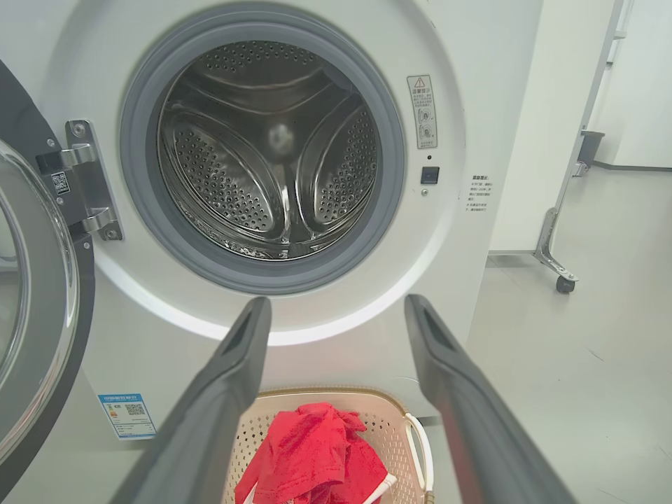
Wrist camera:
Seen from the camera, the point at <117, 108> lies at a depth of 37.3 centimeters.
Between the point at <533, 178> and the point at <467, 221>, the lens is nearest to the point at <467, 221>.
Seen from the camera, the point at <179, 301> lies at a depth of 47.7 centimeters.
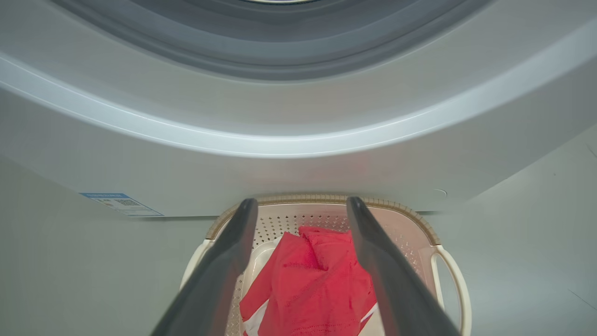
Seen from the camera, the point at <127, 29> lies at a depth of 16.6 centimeters.
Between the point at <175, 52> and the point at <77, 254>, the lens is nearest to the point at <175, 52>.
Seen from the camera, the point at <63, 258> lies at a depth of 31.1 centimeters.
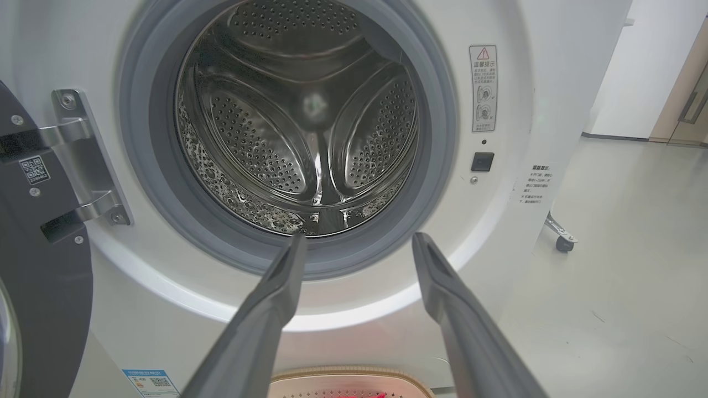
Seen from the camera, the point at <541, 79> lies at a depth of 25.1 centimeters.
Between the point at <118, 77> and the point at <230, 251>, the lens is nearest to the point at <118, 77>.
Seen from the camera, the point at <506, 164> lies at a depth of 29.6 centimeters.
